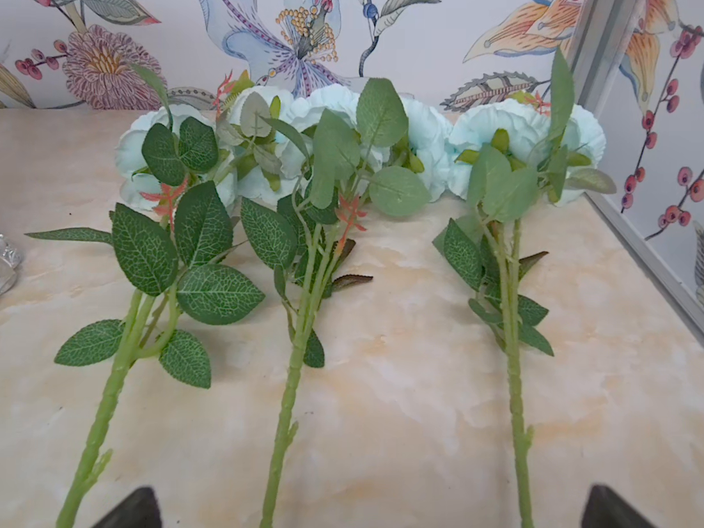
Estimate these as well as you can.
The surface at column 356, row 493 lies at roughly 18.1 cm from the camera.
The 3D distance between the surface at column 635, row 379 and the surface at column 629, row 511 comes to 18.1 cm.
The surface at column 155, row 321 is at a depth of 21.2 cm.
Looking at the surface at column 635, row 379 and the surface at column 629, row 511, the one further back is the surface at column 635, row 379.
